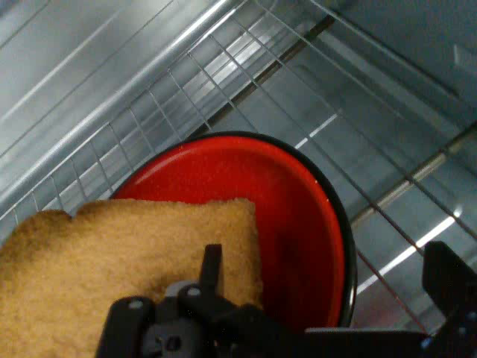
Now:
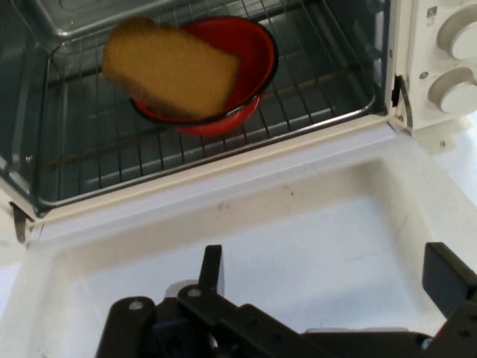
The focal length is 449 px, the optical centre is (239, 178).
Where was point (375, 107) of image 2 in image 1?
out of view
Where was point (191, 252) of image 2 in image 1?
out of view
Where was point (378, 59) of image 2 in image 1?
out of view
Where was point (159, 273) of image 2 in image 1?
out of view
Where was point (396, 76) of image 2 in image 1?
out of view
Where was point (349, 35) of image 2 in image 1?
[433, 72]
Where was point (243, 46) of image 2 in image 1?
[246, 179]
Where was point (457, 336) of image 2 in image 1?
on the gripper
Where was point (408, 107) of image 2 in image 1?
out of view
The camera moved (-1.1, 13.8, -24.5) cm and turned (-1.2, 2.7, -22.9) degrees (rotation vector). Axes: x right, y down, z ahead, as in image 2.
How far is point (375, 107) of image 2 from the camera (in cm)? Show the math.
Match in image 1: out of view, so can't triangulate
Estimated depth ≈ 46.3 cm
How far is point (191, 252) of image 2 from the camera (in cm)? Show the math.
Match in image 1: out of view, so can't triangulate
Estimated depth ≈ 46.3 cm
